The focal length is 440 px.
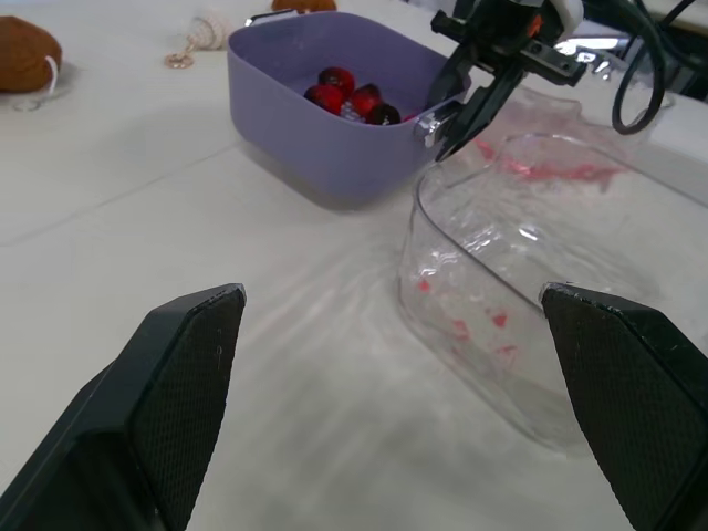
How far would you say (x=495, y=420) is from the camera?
206 millimetres

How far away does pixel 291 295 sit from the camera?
241mm

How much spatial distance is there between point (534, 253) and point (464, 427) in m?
0.148

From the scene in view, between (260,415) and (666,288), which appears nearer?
(260,415)

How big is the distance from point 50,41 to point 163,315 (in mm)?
414

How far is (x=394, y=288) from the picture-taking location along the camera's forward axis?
9.98 inches

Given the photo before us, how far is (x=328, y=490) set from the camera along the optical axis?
0.568 feet

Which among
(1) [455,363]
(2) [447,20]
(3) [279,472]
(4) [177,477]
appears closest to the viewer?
(4) [177,477]

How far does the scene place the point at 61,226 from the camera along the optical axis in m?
0.251

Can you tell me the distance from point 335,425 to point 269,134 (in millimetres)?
189

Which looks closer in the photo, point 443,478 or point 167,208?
point 443,478

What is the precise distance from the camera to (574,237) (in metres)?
0.325

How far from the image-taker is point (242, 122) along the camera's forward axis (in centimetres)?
29.6

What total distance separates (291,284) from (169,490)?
18.6cm

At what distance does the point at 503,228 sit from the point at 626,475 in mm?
255

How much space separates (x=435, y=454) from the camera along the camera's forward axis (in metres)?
0.192

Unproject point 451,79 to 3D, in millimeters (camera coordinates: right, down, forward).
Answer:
(64, -125, 289)

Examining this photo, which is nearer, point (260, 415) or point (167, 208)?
point (260, 415)

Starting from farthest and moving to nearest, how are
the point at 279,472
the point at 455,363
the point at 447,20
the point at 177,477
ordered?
the point at 447,20 → the point at 455,363 → the point at 279,472 → the point at 177,477

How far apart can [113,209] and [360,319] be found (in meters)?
0.169

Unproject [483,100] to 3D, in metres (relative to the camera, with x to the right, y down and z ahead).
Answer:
(0.081, -0.106, 0.276)

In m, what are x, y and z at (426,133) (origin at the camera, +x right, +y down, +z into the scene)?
(0.042, -0.079, 0.257)

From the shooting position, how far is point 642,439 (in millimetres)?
67
